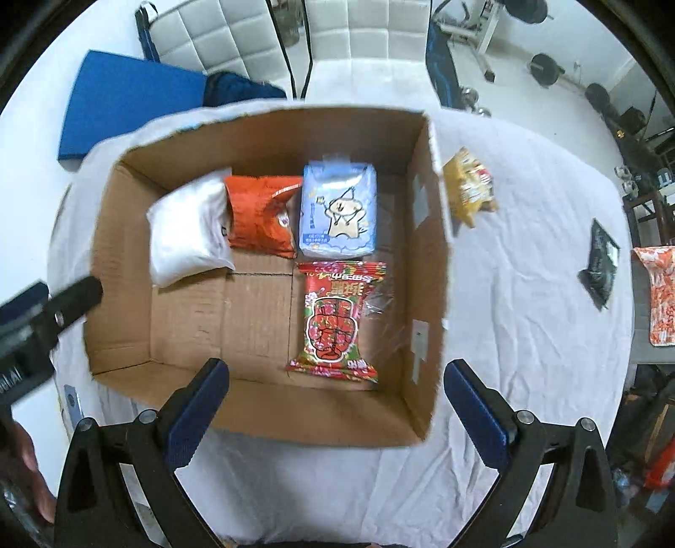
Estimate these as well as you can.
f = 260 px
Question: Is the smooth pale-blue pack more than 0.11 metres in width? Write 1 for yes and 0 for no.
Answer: 0

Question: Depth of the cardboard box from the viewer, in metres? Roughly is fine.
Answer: Around 0.27 metres

